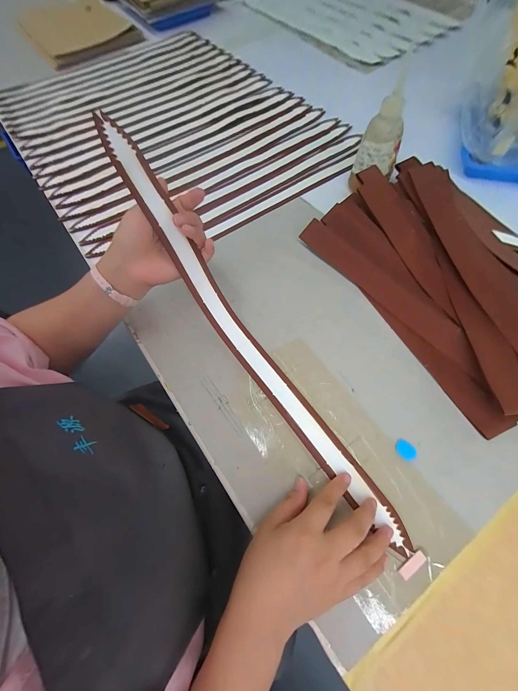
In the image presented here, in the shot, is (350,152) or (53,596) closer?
(53,596)

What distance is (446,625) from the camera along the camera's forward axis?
21.2 centimetres

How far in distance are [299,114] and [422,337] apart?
561mm

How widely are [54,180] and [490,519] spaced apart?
0.866 meters

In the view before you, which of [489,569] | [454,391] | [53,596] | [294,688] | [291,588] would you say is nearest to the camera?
[53,596]

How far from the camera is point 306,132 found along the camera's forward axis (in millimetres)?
560

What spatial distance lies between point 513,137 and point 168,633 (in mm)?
781

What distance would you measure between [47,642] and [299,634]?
97.7 centimetres

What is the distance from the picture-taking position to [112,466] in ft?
0.737

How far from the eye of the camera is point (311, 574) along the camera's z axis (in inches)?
7.89

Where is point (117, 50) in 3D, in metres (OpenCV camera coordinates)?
(-0.398, -0.828, 0.776)

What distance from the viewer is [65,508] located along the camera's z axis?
16.9cm

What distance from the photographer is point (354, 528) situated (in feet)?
0.728

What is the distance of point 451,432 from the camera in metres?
0.282

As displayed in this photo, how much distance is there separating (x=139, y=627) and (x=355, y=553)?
0.577 feet

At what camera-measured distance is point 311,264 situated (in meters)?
0.398

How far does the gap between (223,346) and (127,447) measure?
0.535 feet

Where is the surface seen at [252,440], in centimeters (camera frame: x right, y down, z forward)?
(-0.6, 11.6, 29.7)

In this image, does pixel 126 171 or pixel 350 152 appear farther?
pixel 350 152

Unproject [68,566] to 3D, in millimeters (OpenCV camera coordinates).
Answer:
(-117, 136, 150)

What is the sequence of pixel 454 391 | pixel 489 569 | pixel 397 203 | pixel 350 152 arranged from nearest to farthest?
pixel 489 569
pixel 454 391
pixel 397 203
pixel 350 152

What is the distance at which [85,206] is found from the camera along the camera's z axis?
0.491 metres

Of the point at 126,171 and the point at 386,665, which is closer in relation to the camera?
the point at 386,665
